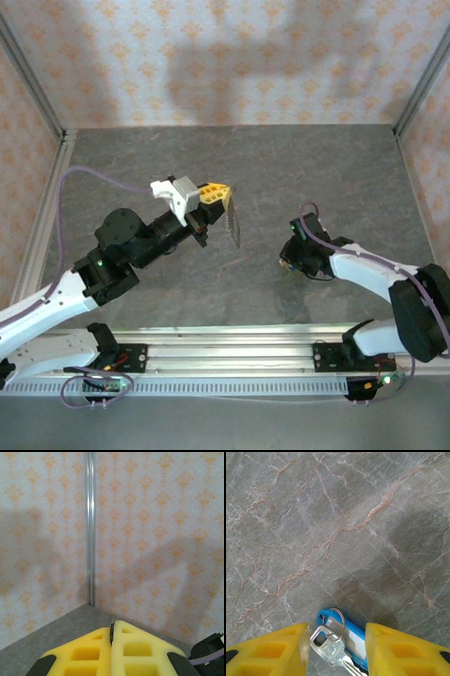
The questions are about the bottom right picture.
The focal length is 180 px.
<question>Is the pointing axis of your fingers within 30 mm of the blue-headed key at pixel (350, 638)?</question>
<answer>yes</answer>
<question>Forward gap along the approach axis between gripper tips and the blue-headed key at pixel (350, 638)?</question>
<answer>0.3 in</answer>
